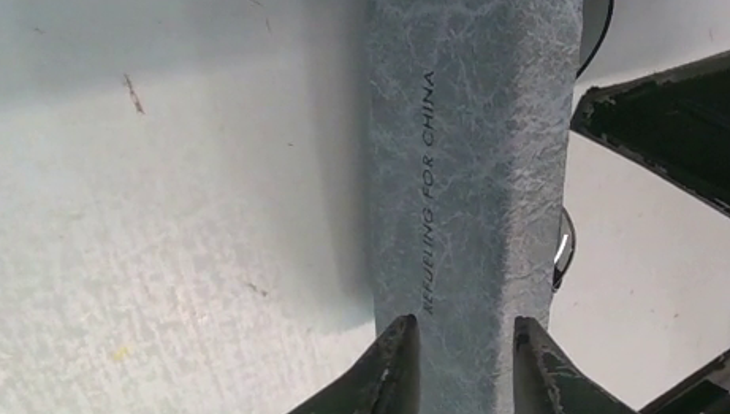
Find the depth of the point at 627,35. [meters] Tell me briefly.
It's 0.269 m away.
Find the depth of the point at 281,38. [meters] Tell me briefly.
It's 0.201 m away.
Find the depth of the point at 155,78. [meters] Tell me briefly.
It's 0.188 m away.
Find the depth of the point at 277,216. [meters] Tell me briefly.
It's 0.218 m away.
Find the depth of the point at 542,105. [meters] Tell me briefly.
It's 0.145 m away.
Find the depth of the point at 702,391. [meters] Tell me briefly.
It's 0.406 m away.
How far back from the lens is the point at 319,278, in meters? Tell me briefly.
Around 0.233 m.
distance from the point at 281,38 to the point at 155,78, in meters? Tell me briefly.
The distance is about 0.036 m.
